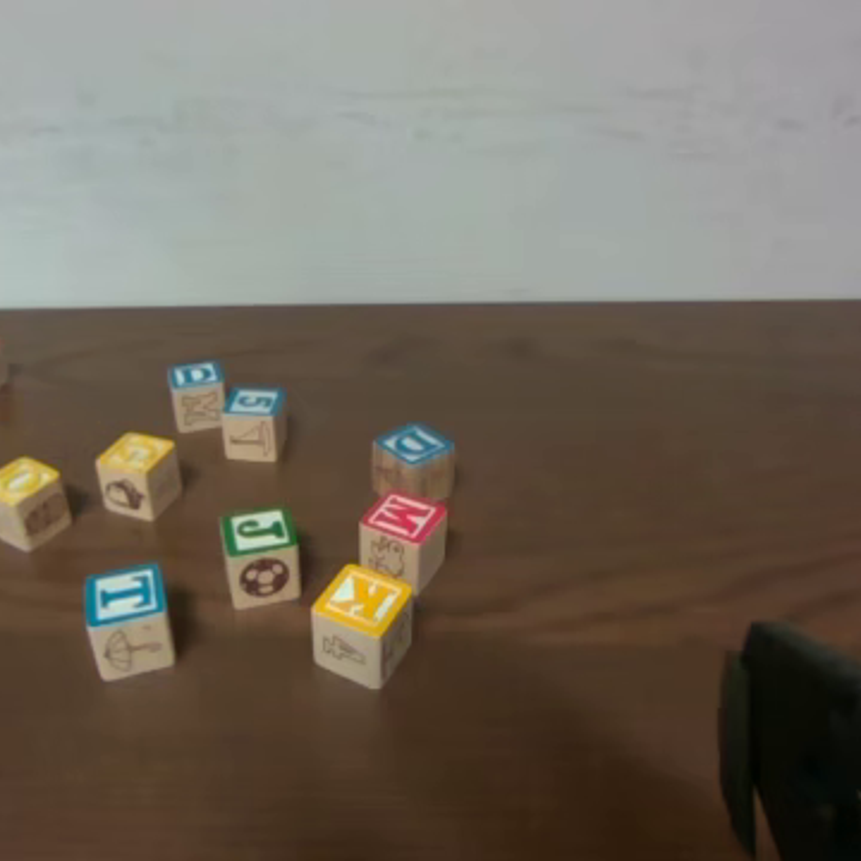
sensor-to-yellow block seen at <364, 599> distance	0.298 m
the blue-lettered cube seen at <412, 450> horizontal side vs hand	right
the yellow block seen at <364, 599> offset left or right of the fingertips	right by 0.015 m
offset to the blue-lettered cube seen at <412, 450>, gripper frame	right by 0.043 m, then down by 0.100 m, then forward by 0.274 m
